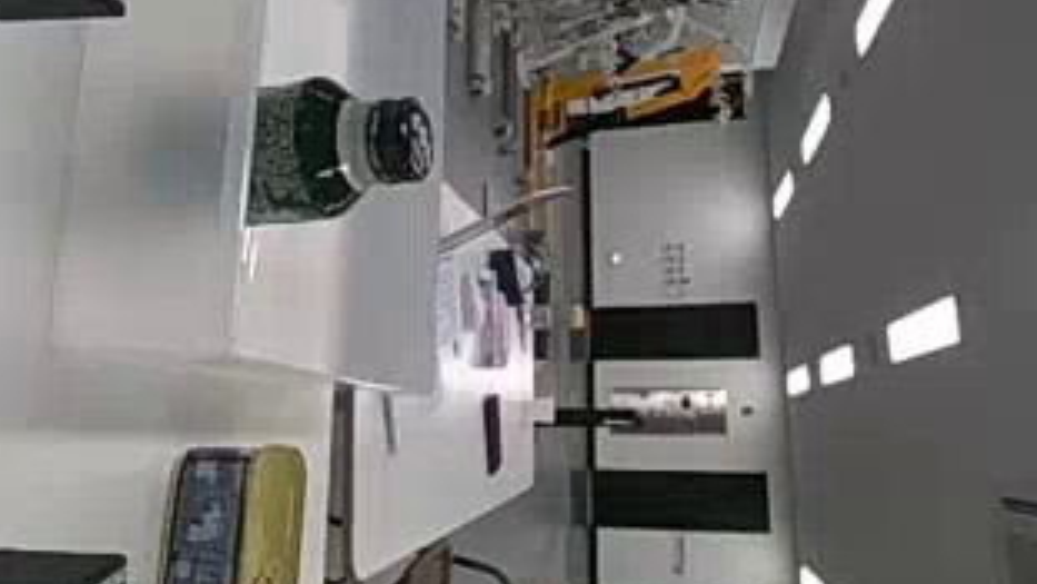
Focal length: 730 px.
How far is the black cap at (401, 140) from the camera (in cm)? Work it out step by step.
True span ≈ 3.5 cm
Edges: (401, 101), (401, 181)
Span in pixels = 181 - 101 = 80 px
Depth = focal length · true span / span in pixels = 730 · 3.5 / 80 = 31.9 cm
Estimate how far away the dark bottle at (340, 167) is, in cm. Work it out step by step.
True span ≈ 5.5 cm
Edges: (340, 88), (340, 211)
Span in pixels = 211 - 88 = 123 px
Depth = focal length · true span / span in pixels = 730 · 5.5 / 123 = 32.6 cm
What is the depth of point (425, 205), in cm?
54.7
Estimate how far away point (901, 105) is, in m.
4.63
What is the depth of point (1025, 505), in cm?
321.1
